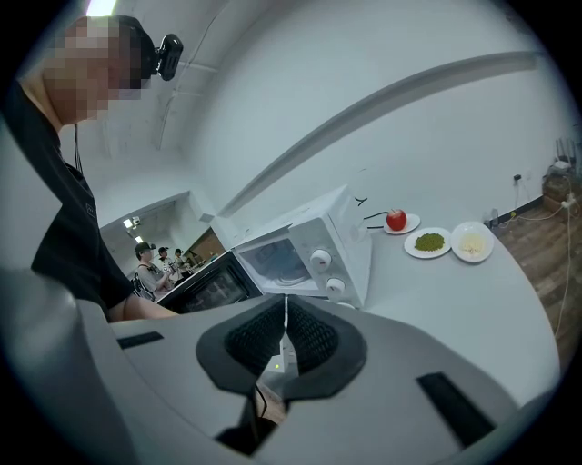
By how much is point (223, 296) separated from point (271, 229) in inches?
13.58

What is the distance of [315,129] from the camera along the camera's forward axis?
102.4cm

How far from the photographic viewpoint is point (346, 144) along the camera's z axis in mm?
1056

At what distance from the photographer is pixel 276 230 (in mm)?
336

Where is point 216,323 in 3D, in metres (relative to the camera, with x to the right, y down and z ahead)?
(-0.038, 0.050, 0.059)

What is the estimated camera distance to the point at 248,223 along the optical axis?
7.431 feet

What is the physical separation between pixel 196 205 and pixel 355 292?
2.88m

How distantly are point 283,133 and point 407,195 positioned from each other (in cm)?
128.8

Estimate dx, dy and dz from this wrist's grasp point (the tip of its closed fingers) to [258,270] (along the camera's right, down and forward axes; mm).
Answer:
(-126, 122, 460)

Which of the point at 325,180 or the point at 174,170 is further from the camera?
the point at 174,170

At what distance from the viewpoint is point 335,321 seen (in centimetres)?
6.5

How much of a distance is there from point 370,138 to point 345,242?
117.9 cm

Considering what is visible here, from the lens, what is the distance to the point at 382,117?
79.7cm

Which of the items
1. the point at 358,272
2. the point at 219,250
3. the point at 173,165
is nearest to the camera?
the point at 358,272

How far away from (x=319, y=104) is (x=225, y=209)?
6.843 feet

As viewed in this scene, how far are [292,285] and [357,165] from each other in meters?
1.17

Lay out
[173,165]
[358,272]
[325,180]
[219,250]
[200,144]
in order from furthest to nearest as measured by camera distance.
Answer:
[219,250] → [173,165] → [200,144] → [325,180] → [358,272]

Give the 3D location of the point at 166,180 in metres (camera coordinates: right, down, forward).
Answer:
(-2.215, -0.888, 1.903)

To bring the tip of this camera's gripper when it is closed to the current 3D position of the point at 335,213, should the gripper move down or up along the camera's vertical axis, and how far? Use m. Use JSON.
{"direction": "up", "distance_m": 0.084}

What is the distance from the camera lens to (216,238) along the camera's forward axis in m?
2.90

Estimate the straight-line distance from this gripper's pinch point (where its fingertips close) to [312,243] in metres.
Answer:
0.16

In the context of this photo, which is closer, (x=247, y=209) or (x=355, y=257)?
(x=355, y=257)

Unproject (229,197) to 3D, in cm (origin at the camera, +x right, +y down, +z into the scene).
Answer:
(-93.8, -49.8, 201.1)

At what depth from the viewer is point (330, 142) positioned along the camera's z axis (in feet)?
3.64

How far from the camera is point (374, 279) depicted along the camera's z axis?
345mm

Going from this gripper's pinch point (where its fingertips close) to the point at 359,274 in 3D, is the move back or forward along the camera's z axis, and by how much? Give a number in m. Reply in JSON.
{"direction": "forward", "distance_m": 0.181}

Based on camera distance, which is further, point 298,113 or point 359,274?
point 298,113
